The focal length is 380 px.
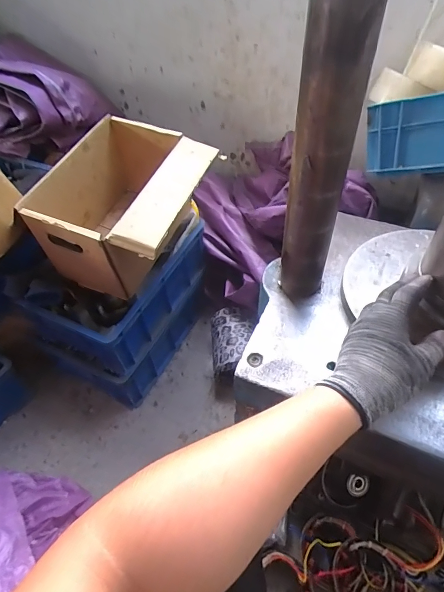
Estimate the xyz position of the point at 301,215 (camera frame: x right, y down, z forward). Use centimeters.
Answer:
(9.9, -10.0, 47.2)

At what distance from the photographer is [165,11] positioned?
37.11 inches

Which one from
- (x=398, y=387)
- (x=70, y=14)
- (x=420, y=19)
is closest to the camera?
(x=398, y=387)

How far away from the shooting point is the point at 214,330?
3.187 feet

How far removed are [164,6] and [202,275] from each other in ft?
2.215

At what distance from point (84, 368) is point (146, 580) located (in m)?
0.789

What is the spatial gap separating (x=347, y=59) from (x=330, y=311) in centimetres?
33.4

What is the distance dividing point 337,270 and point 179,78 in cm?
78.2

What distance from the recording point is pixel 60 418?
91.9 centimetres

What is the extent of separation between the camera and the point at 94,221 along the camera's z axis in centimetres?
88.8

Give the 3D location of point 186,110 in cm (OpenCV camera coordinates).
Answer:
(-10.4, -54.5, 111.0)

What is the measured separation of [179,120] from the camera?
45.04 inches

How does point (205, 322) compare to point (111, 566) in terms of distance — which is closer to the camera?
point (111, 566)

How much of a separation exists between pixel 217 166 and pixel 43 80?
498 millimetres

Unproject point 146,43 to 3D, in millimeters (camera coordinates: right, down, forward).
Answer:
(-205, -682, 1020)

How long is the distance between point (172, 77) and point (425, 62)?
657 millimetres

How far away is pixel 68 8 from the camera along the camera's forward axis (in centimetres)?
101.0

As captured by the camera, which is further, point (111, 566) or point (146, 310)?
point (146, 310)

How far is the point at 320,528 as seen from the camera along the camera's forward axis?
72.6cm

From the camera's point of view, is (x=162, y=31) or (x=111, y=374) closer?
(x=111, y=374)

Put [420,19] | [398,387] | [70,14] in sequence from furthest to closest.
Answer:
[70,14], [420,19], [398,387]

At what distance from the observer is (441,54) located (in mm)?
672

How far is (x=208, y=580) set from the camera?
11.36 inches
